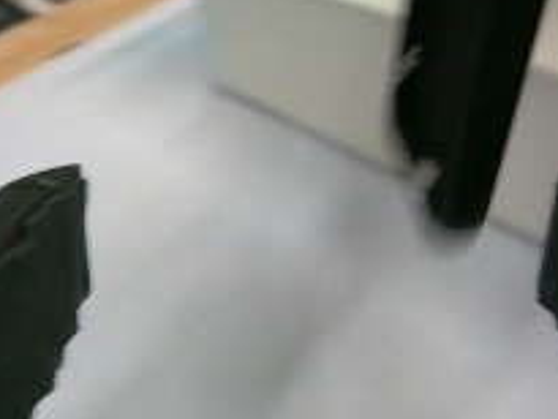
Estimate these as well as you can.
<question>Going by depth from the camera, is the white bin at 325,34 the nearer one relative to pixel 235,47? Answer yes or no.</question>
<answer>Yes.</answer>
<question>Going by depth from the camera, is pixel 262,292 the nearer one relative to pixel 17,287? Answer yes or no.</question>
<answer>No.</answer>
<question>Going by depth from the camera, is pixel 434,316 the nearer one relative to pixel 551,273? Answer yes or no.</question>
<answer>No.</answer>
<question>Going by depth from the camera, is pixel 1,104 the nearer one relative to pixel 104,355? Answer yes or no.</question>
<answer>No.</answer>
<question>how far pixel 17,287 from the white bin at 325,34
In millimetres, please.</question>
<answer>It comes to 239 mm.</answer>
